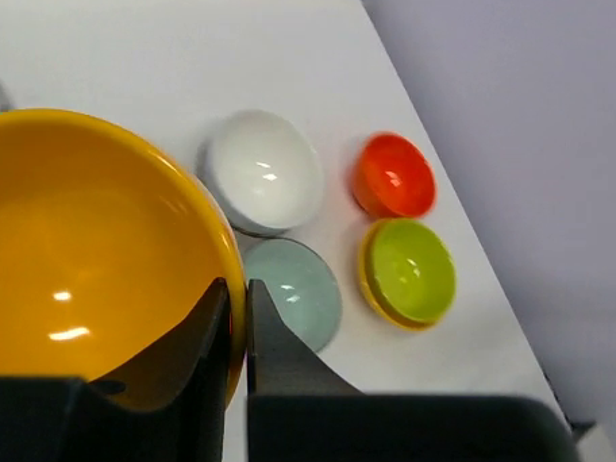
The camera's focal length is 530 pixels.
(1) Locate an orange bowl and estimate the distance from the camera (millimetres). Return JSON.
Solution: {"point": [47, 250], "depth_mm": 165}
